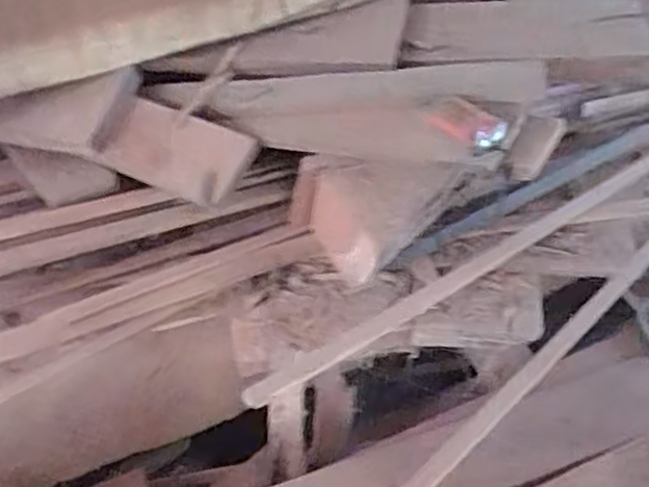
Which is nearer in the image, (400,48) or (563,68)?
(563,68)

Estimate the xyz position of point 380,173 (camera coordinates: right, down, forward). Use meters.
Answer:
(0.118, -0.149, 1.444)

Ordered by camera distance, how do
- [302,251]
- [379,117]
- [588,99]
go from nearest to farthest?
1. [379,117]
2. [302,251]
3. [588,99]

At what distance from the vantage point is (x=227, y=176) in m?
1.537

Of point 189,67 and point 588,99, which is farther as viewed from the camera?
point 588,99

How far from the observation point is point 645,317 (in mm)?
2124

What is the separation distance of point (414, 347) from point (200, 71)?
33.09 inches

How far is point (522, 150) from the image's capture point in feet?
4.359

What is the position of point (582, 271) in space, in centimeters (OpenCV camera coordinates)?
(65.4, 7.0, 172.4)

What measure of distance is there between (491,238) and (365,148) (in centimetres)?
49.4

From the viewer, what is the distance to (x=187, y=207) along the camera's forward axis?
1.505 m

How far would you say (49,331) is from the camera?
1579mm

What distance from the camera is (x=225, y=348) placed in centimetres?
171.5

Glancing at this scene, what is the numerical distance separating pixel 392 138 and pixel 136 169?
1.903 ft

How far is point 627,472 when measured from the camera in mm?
1467

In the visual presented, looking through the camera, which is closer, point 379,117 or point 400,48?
point 379,117

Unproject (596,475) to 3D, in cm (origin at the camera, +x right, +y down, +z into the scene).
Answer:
(58.5, 49.8, 146.7)

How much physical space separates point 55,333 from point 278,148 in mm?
674

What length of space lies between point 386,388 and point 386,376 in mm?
63

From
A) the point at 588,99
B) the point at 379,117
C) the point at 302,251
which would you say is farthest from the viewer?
the point at 588,99

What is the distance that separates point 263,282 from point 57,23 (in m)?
0.724

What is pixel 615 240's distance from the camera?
70.70 inches

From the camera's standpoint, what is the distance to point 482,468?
59.85 inches
